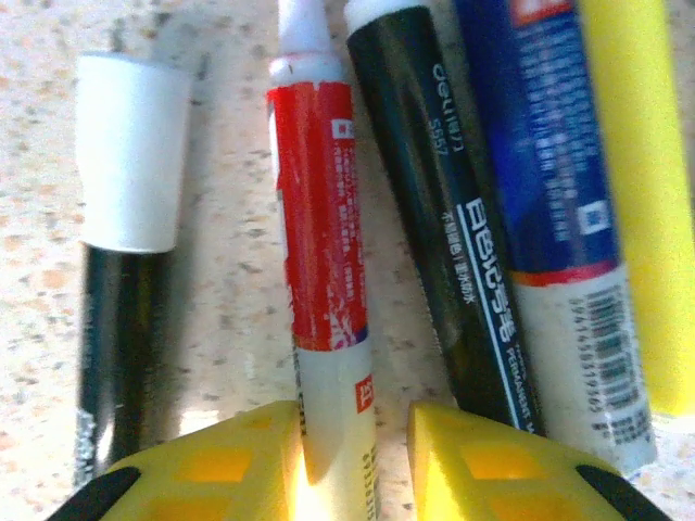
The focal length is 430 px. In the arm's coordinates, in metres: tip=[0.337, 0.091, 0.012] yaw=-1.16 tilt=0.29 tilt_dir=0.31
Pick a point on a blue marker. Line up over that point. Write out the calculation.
Blue marker: pixel (543, 141)
Going straight down, the gripper lands at: (355, 422)
Error right in the image ≈ 0.029 m
Error up in the image ≈ 0.057 m
Image right, in the arm's axes = (cos(yaw), sin(yaw)) = (cos(-1.16), sin(-1.16)) = (0.399, -0.917)
Image up, in the arm's axes = (-sin(yaw), cos(yaw)) = (0.917, 0.399)
Move = error right · image right + error up · image up = 0.029 · (0.399, -0.917) + 0.057 · (0.917, 0.399) = (0.064, -0.004) m
Goal = tip + move = (0.337, 0.091) + (0.064, -0.004) = (0.401, 0.087) m
Length of the move = √(0.064² + (-0.004)²) = 0.064 m
Lined up before the move (within 0.02 m)? 0.064 ≥ 0.02, so no
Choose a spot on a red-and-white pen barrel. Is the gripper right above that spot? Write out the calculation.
Red-and-white pen barrel: pixel (320, 240)
Going straight down, the gripper lands at: (355, 422)
Error right in the image ≈ -0.006 m
Error up in the image ≈ 0.042 m
Image right, in the arm's axes = (cos(yaw), sin(yaw)) = (cos(-1.16), sin(-1.16)) = (0.399, -0.917)
Image up, in the arm's axes = (-sin(yaw), cos(yaw)) = (0.917, 0.399)
Move = error right · image right + error up · image up = -0.006 · (0.399, -0.917) + 0.042 · (0.917, 0.399) = (0.036, 0.022) m
Goal = tip + move = (0.337, 0.091) + (0.036, 0.022) = (0.373, 0.113) m
Length of the move = √(0.036² + 0.022²) = 0.042 m
Lined up (within 0.02 m)? 0.042 ≥ 0.02, so no
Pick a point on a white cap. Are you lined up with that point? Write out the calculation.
White cap: pixel (130, 152)
Going straight down, the gripper lands at: (355, 422)
Error right in the image ≈ -0.036 m
Error up in the image ≈ 0.057 m
Image right, in the arm's axes = (cos(yaw), sin(yaw)) = (cos(-1.16), sin(-1.16)) = (0.399, -0.917)
Image up, in the arm's axes = (-sin(yaw), cos(yaw)) = (0.917, 0.399)
Move = error right · image right + error up · image up = -0.036 · (0.399, -0.917) + 0.057 · (0.917, 0.399) = (0.038, 0.056) m
Goal = tip + move = (0.337, 0.091) + (0.038, 0.056) = (0.375, 0.147) m
Length of the move = √(0.038² + 0.056²) = 0.068 m
Lined up (within 0.02 m)? 0.068 ≥ 0.02, so no
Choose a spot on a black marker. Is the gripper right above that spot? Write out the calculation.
Black marker: pixel (434, 217)
Going straight down, the gripper lands at: (355, 422)
Error right in the image ≈ 0.013 m
Error up in the image ≈ 0.045 m
Image right, in the arm's axes = (cos(yaw), sin(yaw)) = (cos(-1.16), sin(-1.16)) = (0.399, -0.917)
Image up, in the arm's axes = (-sin(yaw), cos(yaw)) = (0.917, 0.399)
Move = error right · image right + error up · image up = 0.013 · (0.399, -0.917) + 0.045 · (0.917, 0.399) = (0.046, 0.006) m
Goal = tip + move = (0.337, 0.091) + (0.046, 0.006) = (0.383, 0.097) m
Length of the move = √(0.046² + 0.006²) = 0.046 m
Lined up (within 0.02 m)? 0.046 ≥ 0.02, so no
